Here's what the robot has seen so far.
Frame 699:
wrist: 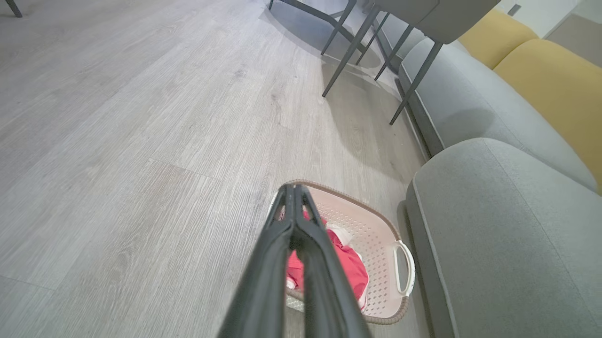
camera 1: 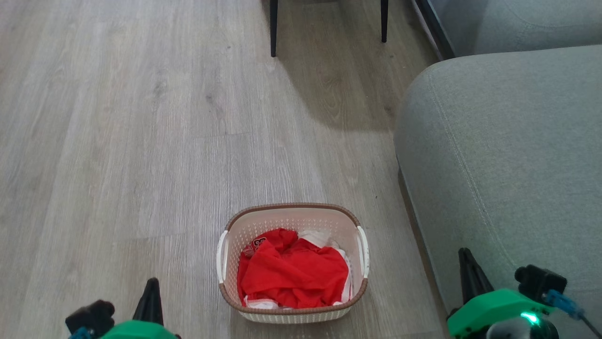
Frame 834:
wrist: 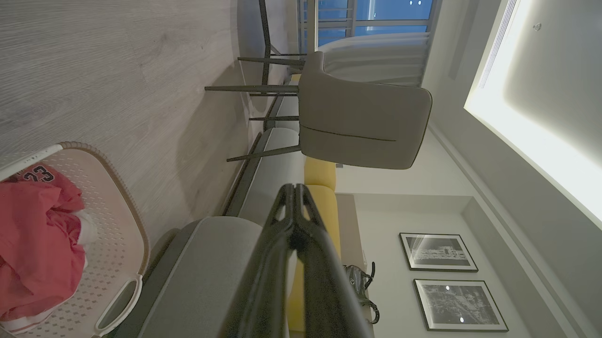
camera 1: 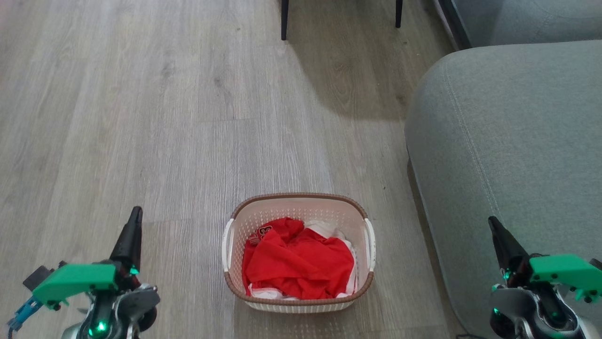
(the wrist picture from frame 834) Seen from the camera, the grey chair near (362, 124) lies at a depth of 96.6 cm.
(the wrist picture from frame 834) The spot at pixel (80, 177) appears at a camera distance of 37.6 cm.
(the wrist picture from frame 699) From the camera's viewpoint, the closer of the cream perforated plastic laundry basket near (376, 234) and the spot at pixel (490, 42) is the cream perforated plastic laundry basket near (376, 234).
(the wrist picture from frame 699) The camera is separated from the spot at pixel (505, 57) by 156.9 cm.
